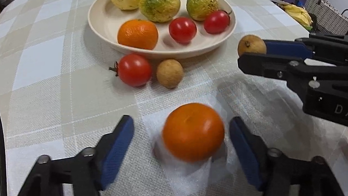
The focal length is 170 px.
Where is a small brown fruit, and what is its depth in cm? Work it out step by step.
Position in the image: (170, 73)
Edges: (160, 85), (177, 61)
Apparent span = sqrt((177 - 160)^2 + (85 - 61)^2) = 29 px
True span ≈ 2.5 cm
Distance = focal length * true span / apparent span = 170 * 2.5 / 29 = 14.7 cm
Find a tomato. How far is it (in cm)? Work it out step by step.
Position in the image: (134, 69)
Edges: (121, 57), (146, 83)
Apparent span = sqrt((146 - 121)^2 + (83 - 57)^2) = 36 px
True span ≈ 3.1 cm
Distance = focal length * true span / apparent span = 170 * 3.1 / 36 = 14.6 cm
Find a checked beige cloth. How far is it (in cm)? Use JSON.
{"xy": [48, 66], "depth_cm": 15.3}
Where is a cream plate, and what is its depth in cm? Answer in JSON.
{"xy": [103, 19], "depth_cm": 20.6}
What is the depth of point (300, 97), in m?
0.09
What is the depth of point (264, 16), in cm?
28.9
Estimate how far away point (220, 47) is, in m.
0.20
